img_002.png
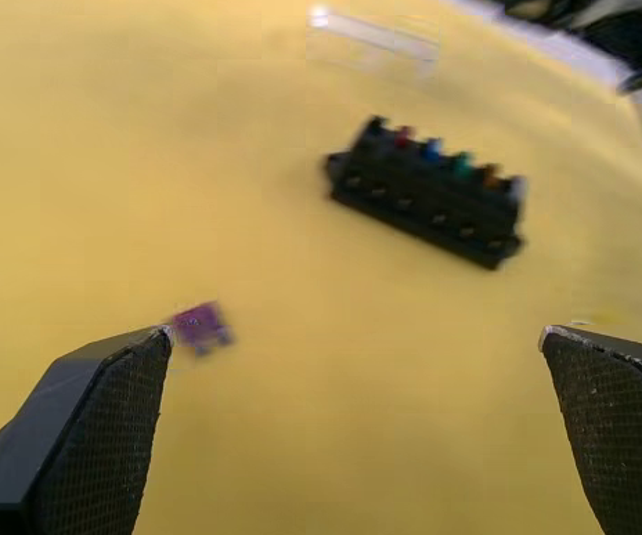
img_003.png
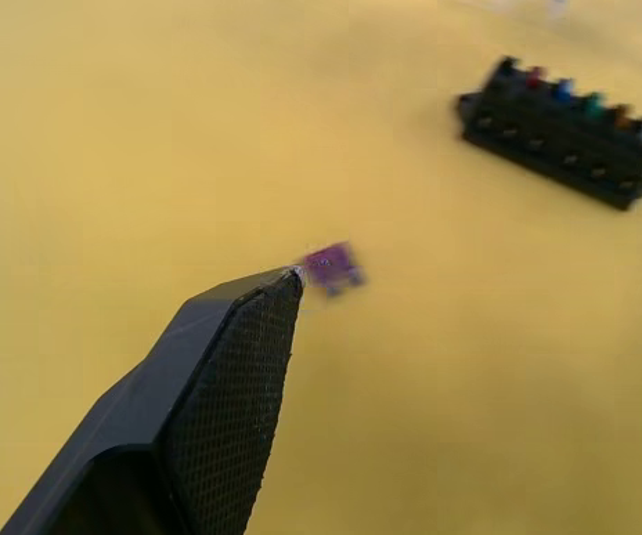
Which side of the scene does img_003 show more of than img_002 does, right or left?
left
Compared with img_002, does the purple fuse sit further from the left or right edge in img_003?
left
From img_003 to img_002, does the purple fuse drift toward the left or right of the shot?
left
